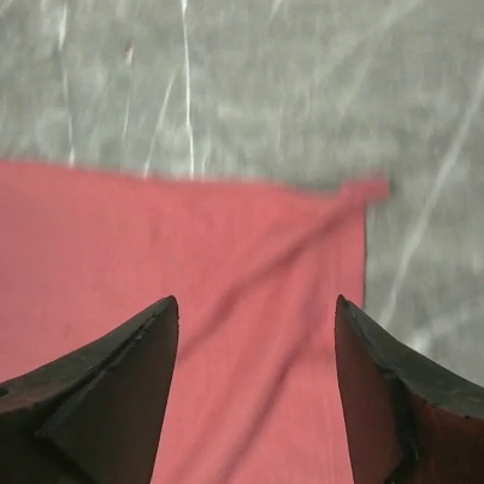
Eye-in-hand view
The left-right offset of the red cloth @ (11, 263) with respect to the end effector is 20 cm left.
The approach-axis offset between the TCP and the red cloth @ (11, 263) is 15 cm.
